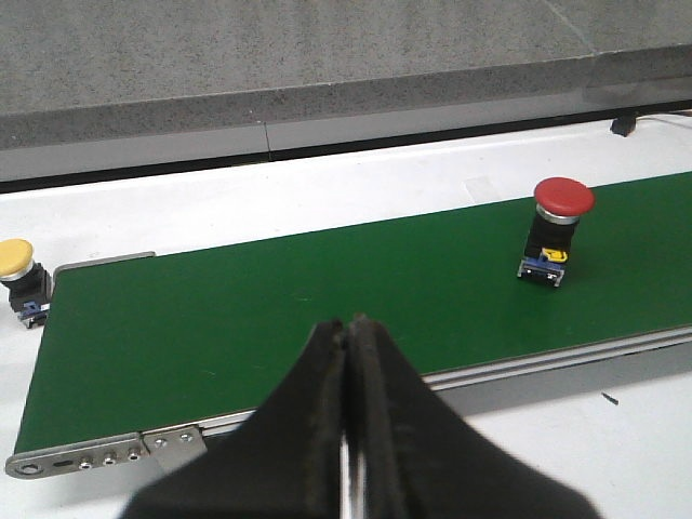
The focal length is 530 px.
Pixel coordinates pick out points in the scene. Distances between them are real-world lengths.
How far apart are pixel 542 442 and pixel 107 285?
13.50 inches

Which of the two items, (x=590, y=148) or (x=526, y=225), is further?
(x=590, y=148)

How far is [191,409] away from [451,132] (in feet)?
1.465

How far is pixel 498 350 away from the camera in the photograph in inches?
14.07

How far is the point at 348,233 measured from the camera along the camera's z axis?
44.2cm

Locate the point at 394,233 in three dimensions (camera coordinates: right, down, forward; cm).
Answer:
(3.9, -0.2, 44.1)

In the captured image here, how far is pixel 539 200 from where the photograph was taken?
14.34 inches

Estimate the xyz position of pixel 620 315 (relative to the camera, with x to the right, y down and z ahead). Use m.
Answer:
(0.191, 0.056, 0.374)

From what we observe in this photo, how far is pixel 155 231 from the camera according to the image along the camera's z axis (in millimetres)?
545

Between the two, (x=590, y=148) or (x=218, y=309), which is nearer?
(x=218, y=309)

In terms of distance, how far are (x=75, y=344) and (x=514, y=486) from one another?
1.245 feet

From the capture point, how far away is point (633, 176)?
58.5cm

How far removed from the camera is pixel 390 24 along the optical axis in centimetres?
65.5

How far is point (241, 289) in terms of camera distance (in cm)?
40.4

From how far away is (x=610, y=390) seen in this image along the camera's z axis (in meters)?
0.410

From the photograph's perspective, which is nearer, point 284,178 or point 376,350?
point 376,350

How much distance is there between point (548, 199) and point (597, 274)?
85 mm

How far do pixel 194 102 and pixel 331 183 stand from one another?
16.7cm

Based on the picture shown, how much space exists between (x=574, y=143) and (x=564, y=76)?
81 millimetres

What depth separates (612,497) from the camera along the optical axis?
0.355m

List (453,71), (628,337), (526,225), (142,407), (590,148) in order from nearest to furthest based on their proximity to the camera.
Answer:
(142,407) < (628,337) < (526,225) < (453,71) < (590,148)

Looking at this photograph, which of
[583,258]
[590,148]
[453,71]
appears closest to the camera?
[583,258]

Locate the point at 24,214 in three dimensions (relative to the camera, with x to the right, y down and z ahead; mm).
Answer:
(-343, -22, 568)
